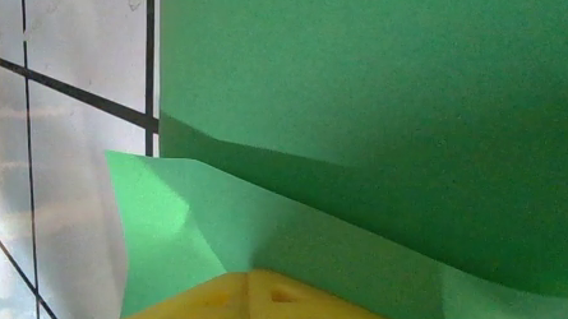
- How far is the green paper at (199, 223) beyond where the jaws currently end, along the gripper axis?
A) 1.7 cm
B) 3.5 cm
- A) 1.7 cm
